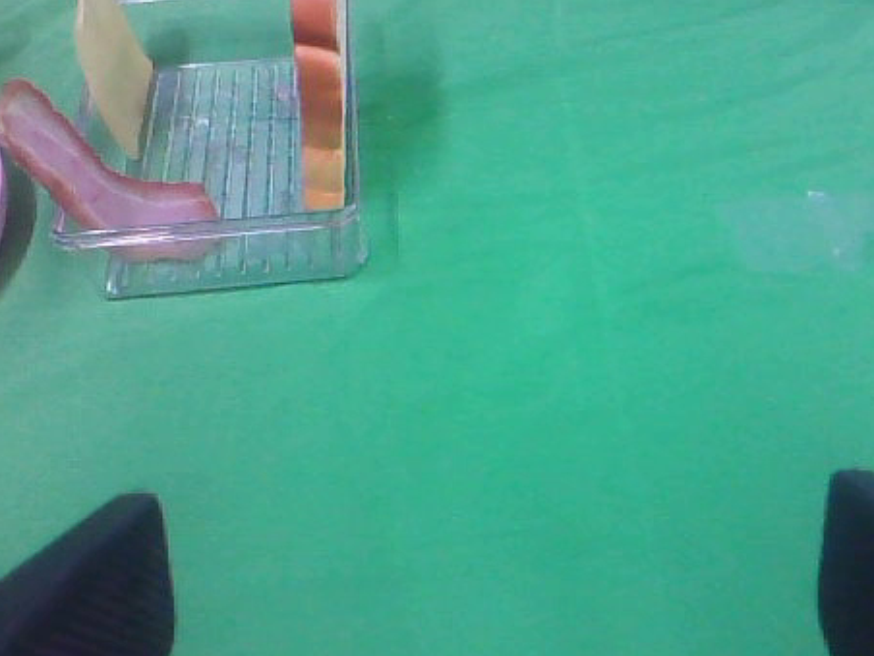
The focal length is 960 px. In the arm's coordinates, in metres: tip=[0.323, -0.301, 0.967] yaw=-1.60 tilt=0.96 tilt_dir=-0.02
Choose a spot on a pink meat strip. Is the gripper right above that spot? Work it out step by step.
Pink meat strip: at (99, 196)
Going straight down, the gripper lands: below the picture
Offset right in the picture ~ -0.173 m
Offset up in the picture ~ 0.250 m
Picture right, in the arm's axes = (cos(yaw), sin(yaw)) = (cos(-1.60), sin(-1.60)) = (-0.029, -1.000)
Picture up, in the arm's axes = (-sin(yaw), cos(yaw)) = (1.000, -0.029)
Move = offset right * picture right + offset up * picture up = -0.173 * (-0.029, -1.000) + 0.250 * (1.000, -0.029) = (0.255, 0.166) m
Goal = tip + move = (0.323, -0.301) + (0.255, 0.166) = (0.578, -0.135) m
Distance to move = sqrt(0.255**2 + 0.166**2) = 0.304 m
Lined up (within 0.02 m)? 0.304 >= 0.02, so no
